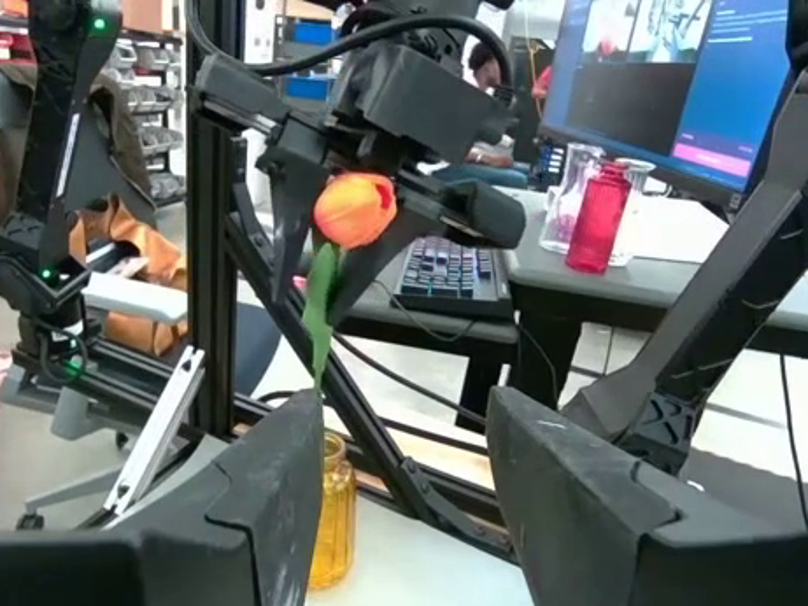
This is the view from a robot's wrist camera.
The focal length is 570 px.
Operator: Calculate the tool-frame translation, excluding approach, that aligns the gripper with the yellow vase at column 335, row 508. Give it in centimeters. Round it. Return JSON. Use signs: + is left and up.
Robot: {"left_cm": 2, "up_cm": -22}
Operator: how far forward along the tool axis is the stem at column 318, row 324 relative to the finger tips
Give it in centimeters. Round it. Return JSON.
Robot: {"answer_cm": 20}
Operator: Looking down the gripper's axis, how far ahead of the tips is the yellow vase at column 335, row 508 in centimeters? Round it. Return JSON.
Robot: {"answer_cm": 24}
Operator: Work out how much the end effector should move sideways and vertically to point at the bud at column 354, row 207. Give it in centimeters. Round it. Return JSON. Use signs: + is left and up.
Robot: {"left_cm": 1, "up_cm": 1}
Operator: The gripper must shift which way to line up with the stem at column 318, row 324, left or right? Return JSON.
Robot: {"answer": "left"}
